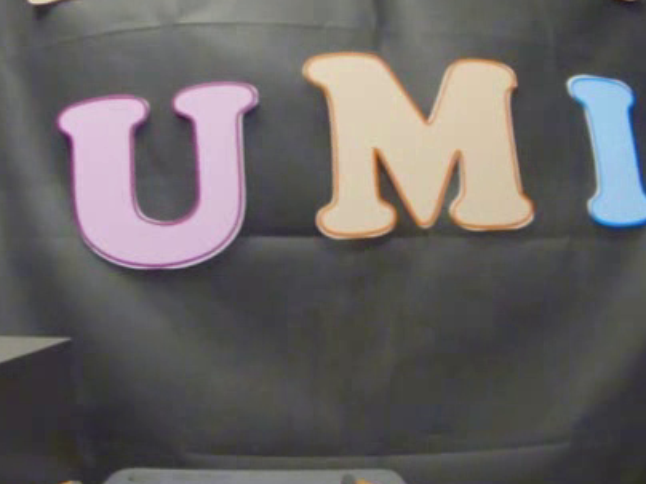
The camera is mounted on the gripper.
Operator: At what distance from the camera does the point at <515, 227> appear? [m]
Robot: It's roughly 0.750 metres from the lens.
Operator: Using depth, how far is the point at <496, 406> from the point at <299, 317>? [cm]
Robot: ~34.1 centimetres
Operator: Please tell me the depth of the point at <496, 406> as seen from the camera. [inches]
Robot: It's about 28.7 inches away.
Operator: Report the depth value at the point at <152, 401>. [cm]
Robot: 70.2 centimetres from the camera.
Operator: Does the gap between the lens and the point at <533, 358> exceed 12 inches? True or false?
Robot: True
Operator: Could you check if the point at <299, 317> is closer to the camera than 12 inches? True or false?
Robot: False
